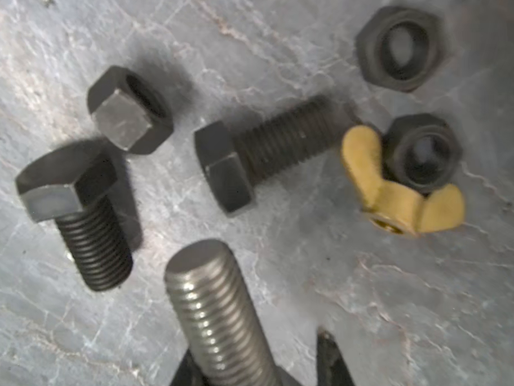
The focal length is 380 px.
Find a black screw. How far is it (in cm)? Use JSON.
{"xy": [239, 161], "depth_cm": 9.9}
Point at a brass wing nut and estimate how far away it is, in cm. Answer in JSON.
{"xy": [408, 213], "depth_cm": 11.3}
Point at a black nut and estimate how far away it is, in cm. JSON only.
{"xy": [127, 108], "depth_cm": 9.5}
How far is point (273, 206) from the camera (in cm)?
12.8
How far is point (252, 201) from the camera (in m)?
0.104
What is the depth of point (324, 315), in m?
0.142
